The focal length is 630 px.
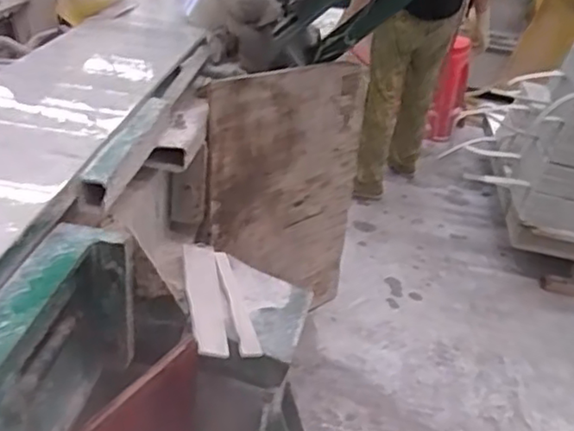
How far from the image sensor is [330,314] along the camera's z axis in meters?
1.885

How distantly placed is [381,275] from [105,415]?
128.1 centimetres

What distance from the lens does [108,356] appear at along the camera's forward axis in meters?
0.916

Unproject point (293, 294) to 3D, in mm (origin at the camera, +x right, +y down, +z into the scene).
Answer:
(13, 176, 1415)

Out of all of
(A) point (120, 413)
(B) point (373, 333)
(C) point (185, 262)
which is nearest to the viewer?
(A) point (120, 413)

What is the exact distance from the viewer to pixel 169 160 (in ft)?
3.933

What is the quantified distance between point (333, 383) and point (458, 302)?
0.586 metres

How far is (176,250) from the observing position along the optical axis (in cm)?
140.0

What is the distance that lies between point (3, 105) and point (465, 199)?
1888 millimetres

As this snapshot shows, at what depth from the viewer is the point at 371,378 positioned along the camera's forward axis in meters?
1.682

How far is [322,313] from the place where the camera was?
74.39 inches

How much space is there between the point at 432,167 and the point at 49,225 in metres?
2.189

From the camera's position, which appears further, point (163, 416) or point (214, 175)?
point (214, 175)

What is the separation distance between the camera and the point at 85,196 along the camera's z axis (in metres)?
0.950

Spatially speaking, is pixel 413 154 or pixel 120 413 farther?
pixel 413 154

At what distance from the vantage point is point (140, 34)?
1.663 m

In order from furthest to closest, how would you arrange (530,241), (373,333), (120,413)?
(530,241) → (373,333) → (120,413)

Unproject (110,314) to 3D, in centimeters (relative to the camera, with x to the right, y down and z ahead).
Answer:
(-25.2, 14.1, 89.5)

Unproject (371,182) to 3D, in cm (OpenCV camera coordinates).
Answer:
(32.9, -12.7, 247.4)

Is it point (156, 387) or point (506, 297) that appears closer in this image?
point (156, 387)

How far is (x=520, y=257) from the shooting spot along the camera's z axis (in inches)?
90.82

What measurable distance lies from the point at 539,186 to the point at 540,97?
1.405ft

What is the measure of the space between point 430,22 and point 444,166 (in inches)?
28.26
